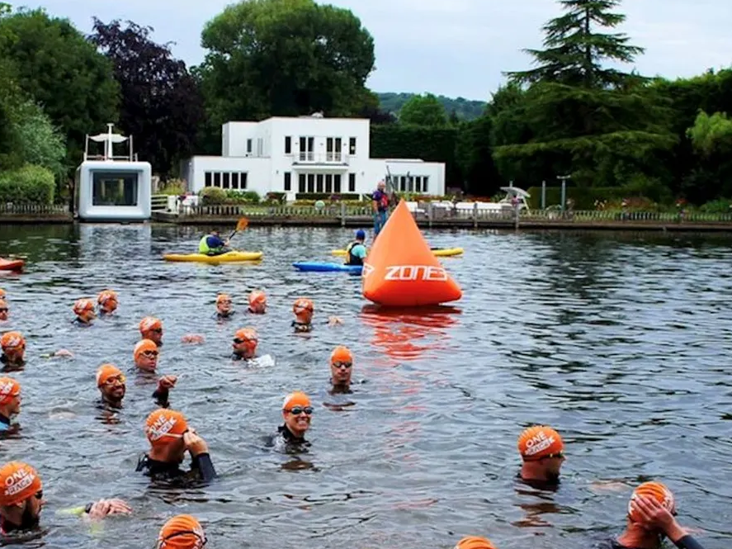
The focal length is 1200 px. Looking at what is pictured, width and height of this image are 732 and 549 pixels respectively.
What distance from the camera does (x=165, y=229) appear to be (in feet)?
221

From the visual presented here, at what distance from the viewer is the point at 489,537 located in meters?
10.9

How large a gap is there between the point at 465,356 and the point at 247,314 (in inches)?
265

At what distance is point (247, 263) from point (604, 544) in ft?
106

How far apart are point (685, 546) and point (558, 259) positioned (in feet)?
126

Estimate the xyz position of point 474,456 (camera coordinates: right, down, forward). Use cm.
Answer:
(125, 212, 1393)

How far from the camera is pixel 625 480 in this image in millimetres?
12834

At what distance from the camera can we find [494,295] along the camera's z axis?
3273 centimetres

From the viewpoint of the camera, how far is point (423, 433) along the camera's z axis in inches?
595

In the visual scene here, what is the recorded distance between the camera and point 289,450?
1399cm

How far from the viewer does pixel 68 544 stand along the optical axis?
10.7 metres

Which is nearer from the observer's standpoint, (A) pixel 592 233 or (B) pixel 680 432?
(B) pixel 680 432

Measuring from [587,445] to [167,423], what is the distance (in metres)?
5.16

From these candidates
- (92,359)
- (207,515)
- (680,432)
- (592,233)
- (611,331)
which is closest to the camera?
(207,515)

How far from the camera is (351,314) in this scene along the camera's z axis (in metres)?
27.4

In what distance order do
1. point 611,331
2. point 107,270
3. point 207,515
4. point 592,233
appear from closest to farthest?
point 207,515 → point 611,331 → point 107,270 → point 592,233

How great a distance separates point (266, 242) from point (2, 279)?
2261 centimetres

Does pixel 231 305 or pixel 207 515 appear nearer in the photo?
pixel 207 515

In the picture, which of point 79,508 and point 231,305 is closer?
point 79,508

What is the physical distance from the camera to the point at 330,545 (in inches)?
419

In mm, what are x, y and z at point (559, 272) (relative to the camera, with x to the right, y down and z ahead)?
(6742, -82, 41746)

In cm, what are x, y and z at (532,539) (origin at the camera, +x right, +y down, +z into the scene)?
(151, 241, 1090)

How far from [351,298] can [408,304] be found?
309 centimetres
